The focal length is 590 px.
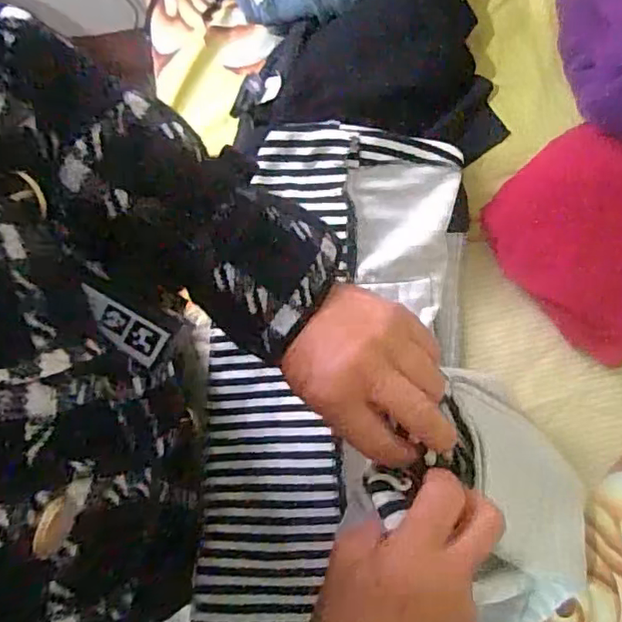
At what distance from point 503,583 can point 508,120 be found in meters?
0.413

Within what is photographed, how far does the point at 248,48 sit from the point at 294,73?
0.081m

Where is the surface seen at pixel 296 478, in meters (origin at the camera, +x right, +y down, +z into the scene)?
(-0.003, 0.140, 0.526)

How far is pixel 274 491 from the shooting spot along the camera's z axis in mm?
531

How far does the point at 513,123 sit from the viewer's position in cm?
54.6

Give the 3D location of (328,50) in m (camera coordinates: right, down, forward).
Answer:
(0.023, -0.245, 0.554)

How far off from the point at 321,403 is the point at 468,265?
0.299 m

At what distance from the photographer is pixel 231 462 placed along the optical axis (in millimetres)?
545

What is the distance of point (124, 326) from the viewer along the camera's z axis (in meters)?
0.333

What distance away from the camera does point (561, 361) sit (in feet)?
1.670

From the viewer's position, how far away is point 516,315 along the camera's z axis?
523 mm

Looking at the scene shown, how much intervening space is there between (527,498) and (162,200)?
0.296 metres

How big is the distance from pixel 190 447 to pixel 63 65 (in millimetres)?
346

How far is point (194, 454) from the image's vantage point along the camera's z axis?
0.550 metres

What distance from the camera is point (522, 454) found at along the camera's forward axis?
40.0cm

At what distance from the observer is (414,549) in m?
0.277

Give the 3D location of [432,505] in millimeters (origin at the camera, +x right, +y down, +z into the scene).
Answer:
(62, 93, 283)

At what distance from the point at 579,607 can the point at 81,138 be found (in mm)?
506
